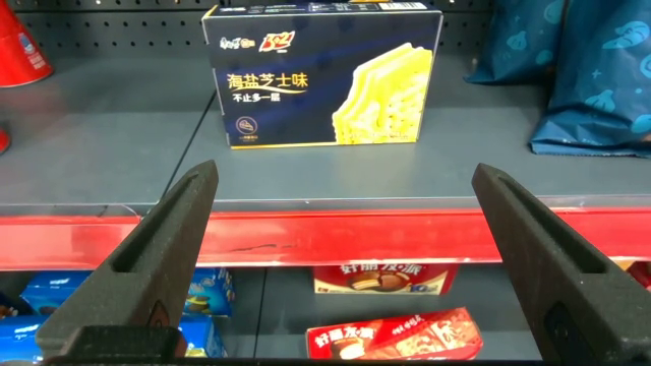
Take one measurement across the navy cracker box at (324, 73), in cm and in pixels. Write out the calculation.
Physical size ≈ 18.6 cm
Edge pixels: (214, 77), (431, 70)
Size in pixels = √((431 − 214)² + (77 − 70)²) = 217 px
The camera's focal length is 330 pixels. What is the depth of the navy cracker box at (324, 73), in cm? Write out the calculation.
Depth = focal length × physical size / size in pixels = 330 × 18.6 / 217 = 28.3 cm
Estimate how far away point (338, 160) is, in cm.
30.0
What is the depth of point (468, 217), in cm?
25.3
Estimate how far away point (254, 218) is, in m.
0.25
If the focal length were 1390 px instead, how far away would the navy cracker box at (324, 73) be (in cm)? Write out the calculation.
Depth = focal length × physical size / size in pixels = 1390 × 18.6 / 217 = 119.1 cm
